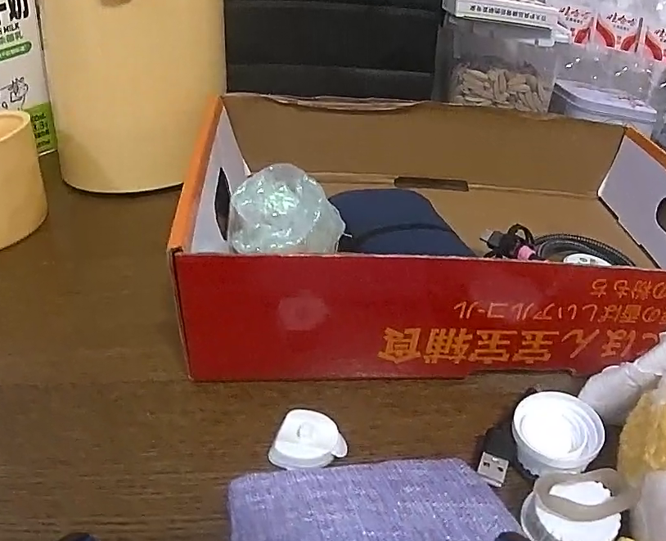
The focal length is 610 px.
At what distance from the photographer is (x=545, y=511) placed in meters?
0.201

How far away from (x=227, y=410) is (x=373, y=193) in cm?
18.5

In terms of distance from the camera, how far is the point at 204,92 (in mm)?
432

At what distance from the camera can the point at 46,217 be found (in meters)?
0.411

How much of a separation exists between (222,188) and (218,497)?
19.2 cm

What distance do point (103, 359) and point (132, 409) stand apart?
0.040 metres

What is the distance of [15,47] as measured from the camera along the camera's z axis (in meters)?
0.456

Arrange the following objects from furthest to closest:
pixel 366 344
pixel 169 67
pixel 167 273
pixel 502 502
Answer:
pixel 169 67, pixel 167 273, pixel 366 344, pixel 502 502

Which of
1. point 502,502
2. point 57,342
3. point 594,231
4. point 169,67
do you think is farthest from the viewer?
point 594,231

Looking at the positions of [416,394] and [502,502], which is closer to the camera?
[502,502]

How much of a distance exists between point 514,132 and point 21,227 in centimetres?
36.5

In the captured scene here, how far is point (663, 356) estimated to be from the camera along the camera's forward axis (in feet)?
0.727

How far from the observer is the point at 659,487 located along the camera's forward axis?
0.187 meters

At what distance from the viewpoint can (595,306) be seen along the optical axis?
261 mm

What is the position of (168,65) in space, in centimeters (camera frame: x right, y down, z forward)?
(-11.1, -14.7, 40.2)

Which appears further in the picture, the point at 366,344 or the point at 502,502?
the point at 366,344

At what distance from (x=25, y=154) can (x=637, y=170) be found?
44.5 centimetres

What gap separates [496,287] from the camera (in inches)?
9.88

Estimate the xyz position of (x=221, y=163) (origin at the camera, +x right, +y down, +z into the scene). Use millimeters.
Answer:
(-67, -67, 367)

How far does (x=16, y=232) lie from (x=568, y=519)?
0.373 m

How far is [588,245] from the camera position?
387 millimetres

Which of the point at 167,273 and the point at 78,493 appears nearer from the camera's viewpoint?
the point at 78,493

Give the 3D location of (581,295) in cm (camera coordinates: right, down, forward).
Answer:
(11.1, 0.8, 25.7)
